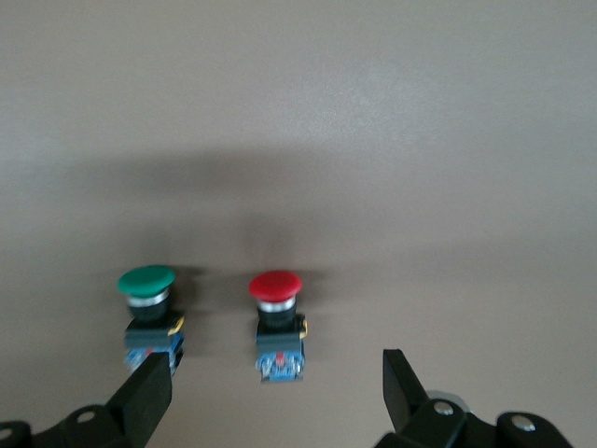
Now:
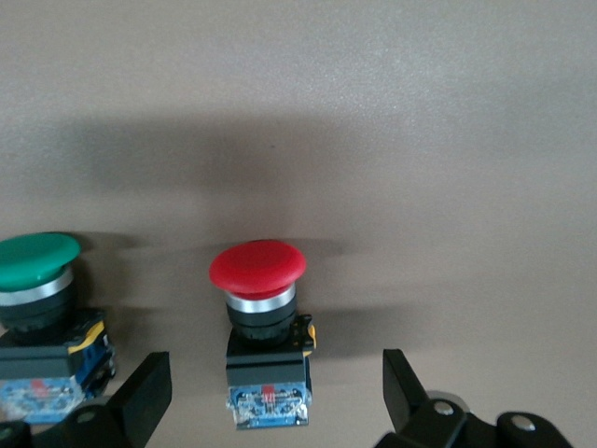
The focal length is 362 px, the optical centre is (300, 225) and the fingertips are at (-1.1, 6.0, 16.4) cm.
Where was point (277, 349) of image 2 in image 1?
[285, 332]
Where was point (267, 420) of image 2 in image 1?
[278, 377]
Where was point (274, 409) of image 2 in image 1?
[283, 369]
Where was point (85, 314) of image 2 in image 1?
[173, 313]
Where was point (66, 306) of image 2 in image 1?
[166, 308]
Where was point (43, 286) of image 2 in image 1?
[156, 296]
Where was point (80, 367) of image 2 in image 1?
[172, 343]
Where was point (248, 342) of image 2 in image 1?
[269, 328]
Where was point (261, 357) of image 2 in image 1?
[276, 337]
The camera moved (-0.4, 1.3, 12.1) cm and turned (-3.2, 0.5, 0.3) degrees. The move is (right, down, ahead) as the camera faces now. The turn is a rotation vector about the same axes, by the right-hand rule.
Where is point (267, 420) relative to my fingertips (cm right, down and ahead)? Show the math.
Same point in image 1: (278, 377)
Lens distortion: small
With the camera's turn undone = (278, 377) rotated by (3.2, -0.5, -0.3) degrees = (276, 354)
Disparity in y = 354 - 420 = -66 px
Pixels from centre = 354 - 225 = 129 px
Depth = (focal length × move down - pixels from centre × move ahead) / disparity = (362 × 1.3 - 129 × 12.1) / (-66) = (470.6 - 1560.9) / (-66) = -1090.3 / (-66) = 16.5 cm
Right of the camera = (x - centre x) × depth / focal length = (267 - 300) × 16.5 / 362 = -1.5 cm
Down from the camera = (y - centre y) × depth / focal length = (420 - 225) × 16.5 / 362 = 8.9 cm
From the fingertips = (right, down, depth) - fingertips = (-1.5, 8.9, 16.5) - (-1.1, 6.0, 16.4) = (-0.4, 2.9, 0.1) cm
Would closing now pinch that exact spot? no
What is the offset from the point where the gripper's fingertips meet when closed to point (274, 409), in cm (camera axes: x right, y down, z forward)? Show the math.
Same point in image 1: (283, 369)
Lens distortion: small
With the camera's turn undone = (283, 369) rotated by (3.2, -0.5, -0.3) degrees = (281, 346)
Disparity in y = 346 - 409 = -63 px
Pixels from centre = 346 - 225 = 121 px
Depth = (focal length × move down - pixels from centre × move ahead) / disparity = (362 × 1.3 - 121 × 12.1) / (-63) = (470.6 - 1464.1) / (-63) = -993.5 / (-63) = 15.8 cm
Right of the camera = (x - centre x) × depth / focal length = (274 - 300) × 15.8 / 362 = -1.1 cm
Down from the camera = (y - centre y) × depth / focal length = (409 - 225) × 15.8 / 362 = 8.0 cm
From the fingertips = (right, down, depth) - fingertips = (-1.1, 8.0, 15.8) - (-1.1, 6.0, 16.4) = (0.0, 2.0, -0.6) cm
Would closing now pinch that exact spot? no
